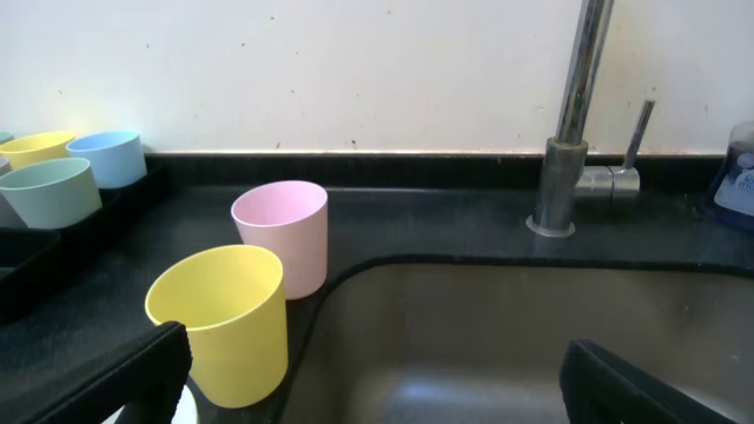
(1) Where should a text box go to avoid covering the yellow cup at (218,293), right or left?
Solution: Right.
(2) In the camera image, which way does the gripper travel when it goes straight from the yellow cup at (218,293) over to the green cup at (51,193): left or right?
Solution: Left.
(3) Would a rightward sideways sweep of the gripper, in the camera's view, be the direction that could clip the faucet?
Solution: Yes.
(4) Suppose a half-photo thumbnail must include the part of the black tray at (45,254). Which half, right or left, should it show?
Solution: Left.
(5) To keep the green cup at (51,193) in the shot while discarding one half, right or left, which half goes?
Solution: Right.
(6) Which direction, right or left, do you sweep the faucet to get it closer to the gripper, as the camera sees it?
Solution: Left.
